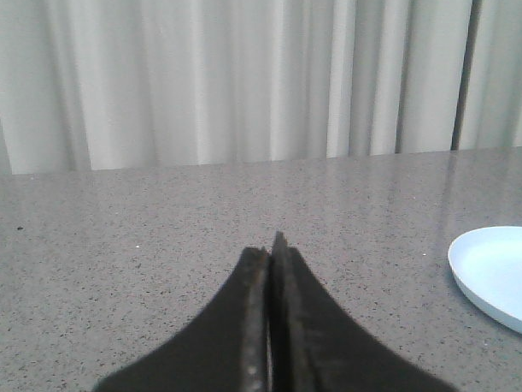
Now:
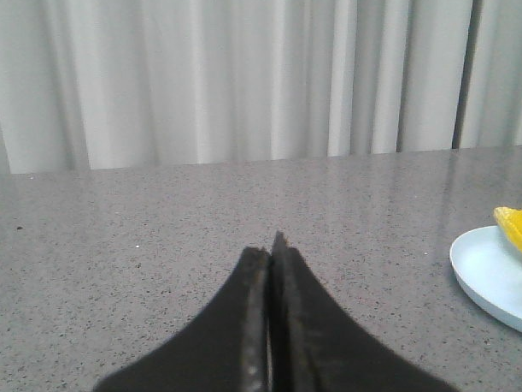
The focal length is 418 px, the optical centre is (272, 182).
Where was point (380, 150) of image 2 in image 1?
[379, 151]
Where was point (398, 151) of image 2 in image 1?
[397, 153]
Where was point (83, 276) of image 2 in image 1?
[83, 277]
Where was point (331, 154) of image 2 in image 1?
[330, 155]
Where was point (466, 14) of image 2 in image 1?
[465, 15]
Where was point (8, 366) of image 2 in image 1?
[8, 366]
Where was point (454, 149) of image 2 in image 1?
[453, 150]
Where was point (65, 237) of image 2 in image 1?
[65, 237]
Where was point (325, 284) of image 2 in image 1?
[325, 285]
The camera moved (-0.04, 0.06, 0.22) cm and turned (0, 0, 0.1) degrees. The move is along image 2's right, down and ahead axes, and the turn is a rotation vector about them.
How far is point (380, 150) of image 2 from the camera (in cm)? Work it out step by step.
Same point in image 1: (379, 151)
Lens distortion: small
With the camera's turn undone = (379, 151) rotated by (0, 0, -0.1) degrees = (379, 151)
Parallax in x = 379 - 380 = -1 px, too small to triangulate
Depth ≈ 79.8 cm
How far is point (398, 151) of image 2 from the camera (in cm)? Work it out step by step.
Same point in image 1: (397, 153)
Lens distortion: small
With the camera's turn undone = (397, 153) rotated by (0, 0, -0.1) degrees = (397, 153)
Parallax in y = 153 - 151 = 2 px, too small to triangulate
Depth ≈ 81.5 cm
